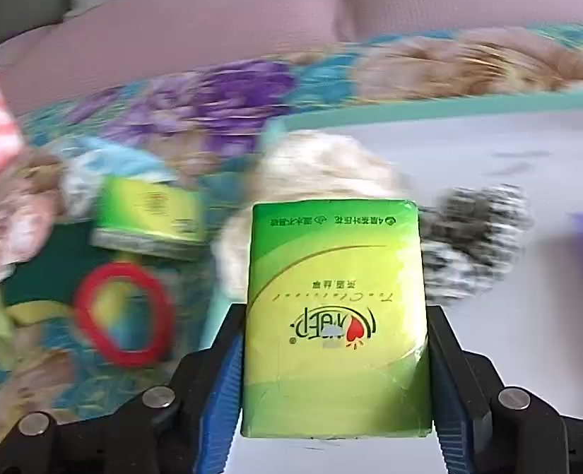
I need to know which is nearer the camera, the dark green sponge at <41, 268> or the green tissue pack at <336, 316>. The green tissue pack
I need to know which is nearer the camera, the pink crumpled cloth at <2, 247> or the spot at pixel <218, 448>. The spot at pixel <218, 448>
I need to know which is nearer the camera, the leopard scrunchie at <479, 240> or the cream scrunchie at <316, 162>. The leopard scrunchie
I need to know which is nearer the camera, the spot at pixel <519, 164> or the spot at pixel <184, 164>. The spot at pixel <519, 164>
I need to know which is nearer the camera, the spot at pixel <40, 282> or the spot at pixel <51, 83>. The spot at pixel <40, 282>
I need to know which is nearer the camera, the spot at pixel <143, 215> or the spot at pixel <303, 352>. The spot at pixel <303, 352>
Estimate the distance that separates the dark green sponge at <41, 268> and the pink crumpled cloth at <2, 247>. 1.2 inches
